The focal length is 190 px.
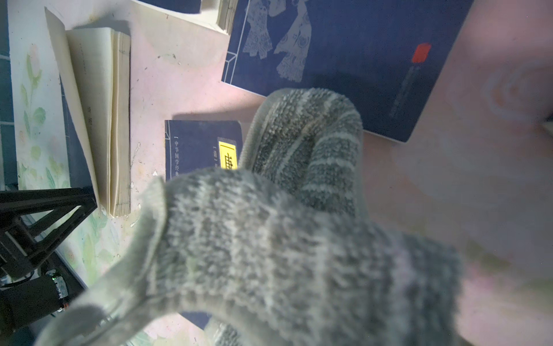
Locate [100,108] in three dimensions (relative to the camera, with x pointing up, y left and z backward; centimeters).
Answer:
(7.0, 19.4, -21.5)

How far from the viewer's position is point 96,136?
0.224 meters

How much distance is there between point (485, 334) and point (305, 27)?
0.191m

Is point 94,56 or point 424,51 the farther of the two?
point 94,56

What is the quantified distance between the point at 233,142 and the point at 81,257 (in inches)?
14.59

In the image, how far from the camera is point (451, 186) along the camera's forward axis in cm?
10.4

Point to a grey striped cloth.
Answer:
(299, 225)

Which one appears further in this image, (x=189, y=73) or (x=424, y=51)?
(x=189, y=73)

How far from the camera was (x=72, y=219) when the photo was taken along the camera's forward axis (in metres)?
0.220

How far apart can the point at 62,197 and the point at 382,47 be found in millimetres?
310

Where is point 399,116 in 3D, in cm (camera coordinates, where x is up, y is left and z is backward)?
(3.0, -6.6, -10.4)

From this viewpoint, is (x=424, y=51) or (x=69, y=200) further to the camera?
(x=69, y=200)

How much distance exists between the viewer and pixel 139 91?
0.207 m

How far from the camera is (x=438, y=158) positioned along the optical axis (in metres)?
0.105

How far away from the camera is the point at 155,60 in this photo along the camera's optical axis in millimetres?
191

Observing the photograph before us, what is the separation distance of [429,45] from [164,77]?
209mm

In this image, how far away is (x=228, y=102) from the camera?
0.524ft

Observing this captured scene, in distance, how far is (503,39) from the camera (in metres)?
0.090
